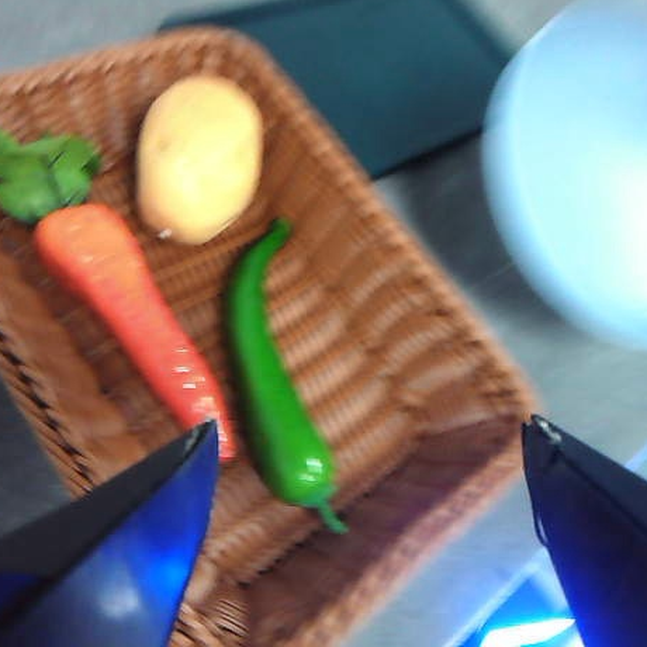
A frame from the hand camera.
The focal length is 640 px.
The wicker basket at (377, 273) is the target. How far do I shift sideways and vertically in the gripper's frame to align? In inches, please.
0.1 inches right, 1.2 inches down.
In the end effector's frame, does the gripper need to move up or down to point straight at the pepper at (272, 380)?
Down.
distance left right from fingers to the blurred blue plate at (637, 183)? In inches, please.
6.3 inches right.
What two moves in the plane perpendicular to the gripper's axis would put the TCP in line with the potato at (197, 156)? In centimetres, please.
8.5 centimetres left, 3.3 centimetres up.
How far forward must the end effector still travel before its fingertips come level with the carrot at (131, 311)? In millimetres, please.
Approximately 157 millimetres.
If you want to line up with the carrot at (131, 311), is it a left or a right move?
Left.
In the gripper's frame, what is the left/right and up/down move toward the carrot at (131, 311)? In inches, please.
4.3 inches left, 1.2 inches down.
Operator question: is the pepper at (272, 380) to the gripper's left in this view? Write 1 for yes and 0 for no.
1
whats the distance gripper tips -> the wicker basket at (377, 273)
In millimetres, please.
Approximately 215 millimetres.
